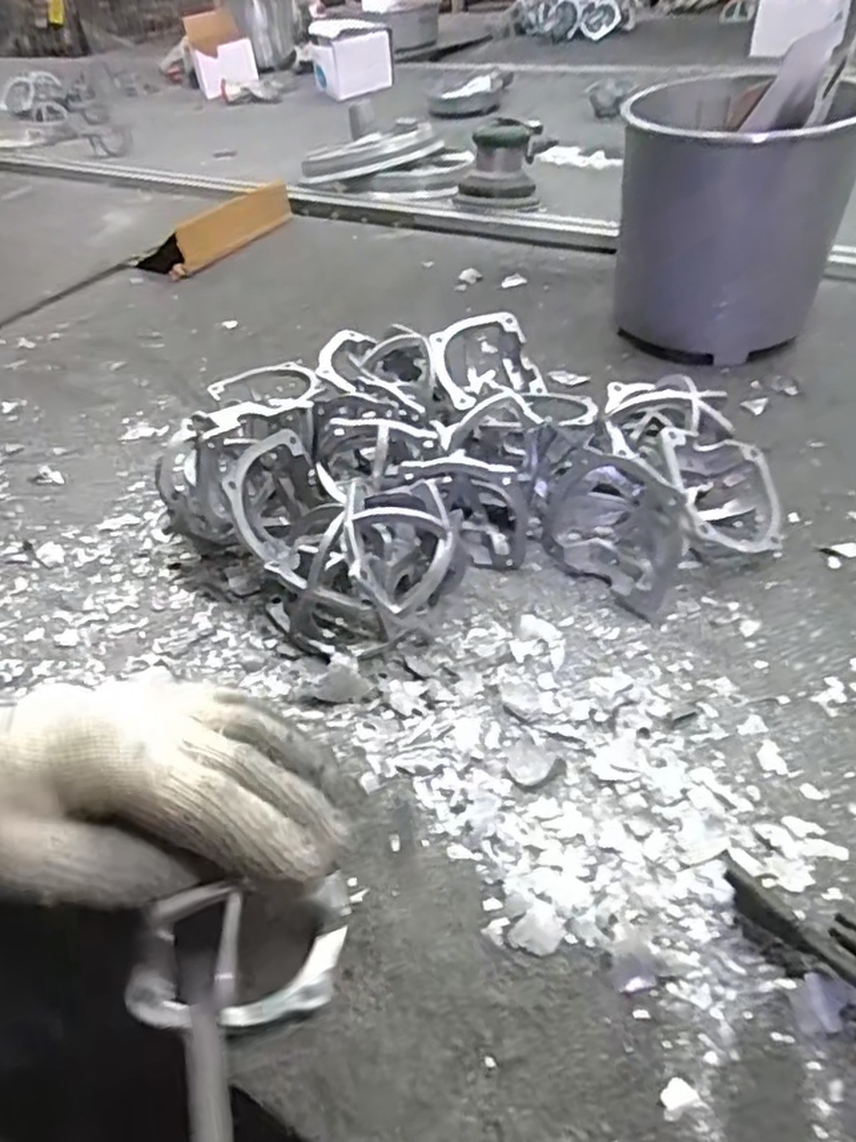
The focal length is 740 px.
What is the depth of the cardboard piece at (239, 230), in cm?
94.8
